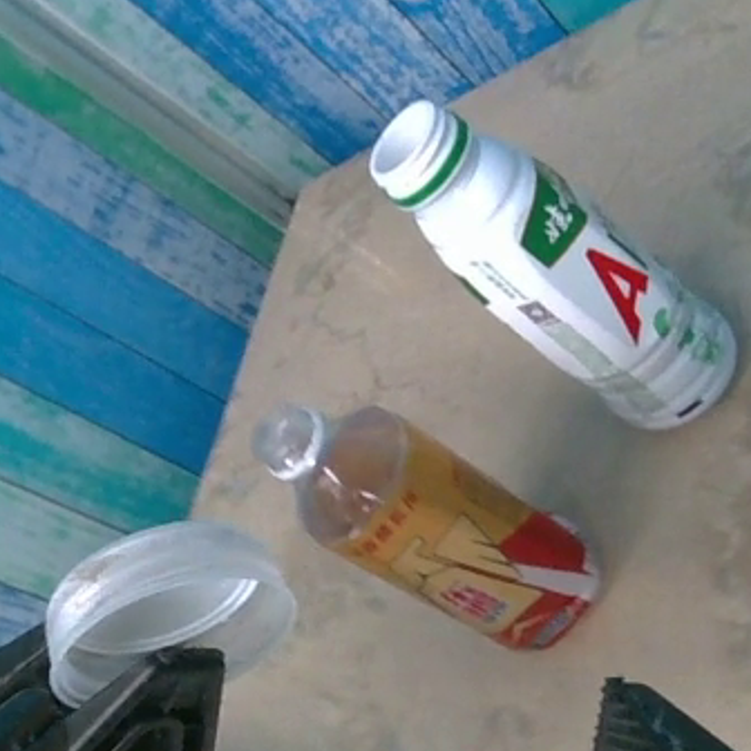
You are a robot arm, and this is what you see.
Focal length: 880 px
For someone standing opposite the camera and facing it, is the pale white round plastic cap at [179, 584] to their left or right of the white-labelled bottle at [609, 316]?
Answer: right
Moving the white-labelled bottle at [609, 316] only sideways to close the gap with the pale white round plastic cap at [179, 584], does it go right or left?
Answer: left
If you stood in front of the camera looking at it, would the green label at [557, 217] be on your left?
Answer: yes
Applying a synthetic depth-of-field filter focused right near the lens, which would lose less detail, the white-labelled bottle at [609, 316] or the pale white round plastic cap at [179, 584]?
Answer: the pale white round plastic cap
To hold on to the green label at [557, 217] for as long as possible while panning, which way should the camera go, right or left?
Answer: right
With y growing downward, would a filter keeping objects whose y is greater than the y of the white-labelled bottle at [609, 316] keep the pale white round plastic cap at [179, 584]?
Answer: yes
